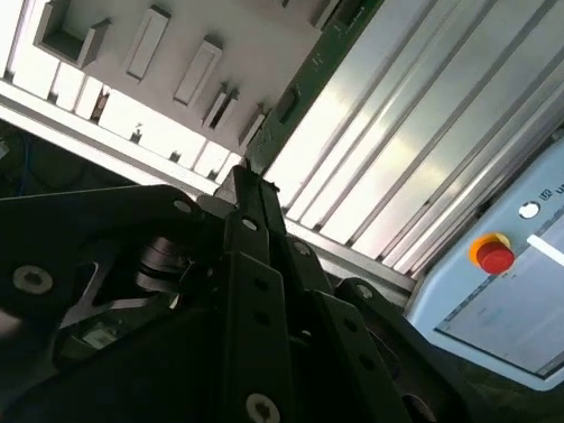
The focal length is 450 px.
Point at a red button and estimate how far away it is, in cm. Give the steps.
Pixel: (495, 257)
Opposite edges: (483, 246), (507, 270)
Apparent size = sqrt((507 - 483)^2 + (270 - 246)^2) = 34 px
Actual size: about 2.9 cm
Depth = focal length * actual size / apparent size = 450 * 2.9 / 34 = 38.4 cm
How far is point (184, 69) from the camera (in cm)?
36.6
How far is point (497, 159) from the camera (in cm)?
40.6
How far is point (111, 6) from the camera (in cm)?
34.3
